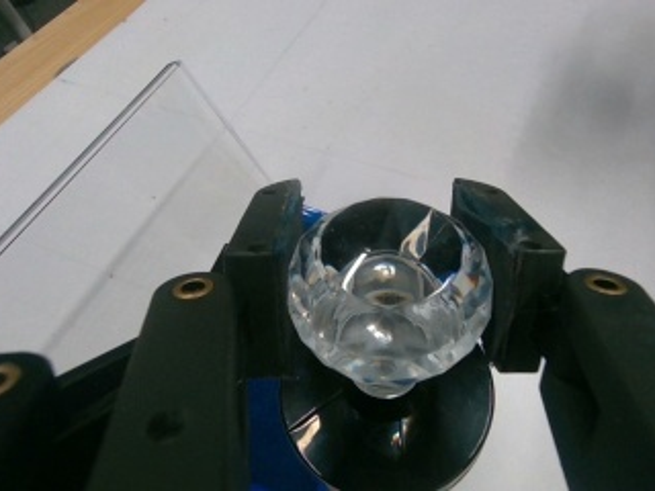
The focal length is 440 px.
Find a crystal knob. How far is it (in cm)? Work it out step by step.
Pixel: (387, 273)
Endpoints: (319, 220), (458, 359)
Span in pixels = √((458 - 319)² + (359 - 220)²) = 197 px
Actual span ≈ 4.1 cm
Distance = focal length · actual span / span in pixels = 440 · 4.1 / 197 = 9.2 cm
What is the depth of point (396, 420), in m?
0.102
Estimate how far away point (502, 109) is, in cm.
28.6
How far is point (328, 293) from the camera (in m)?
0.090
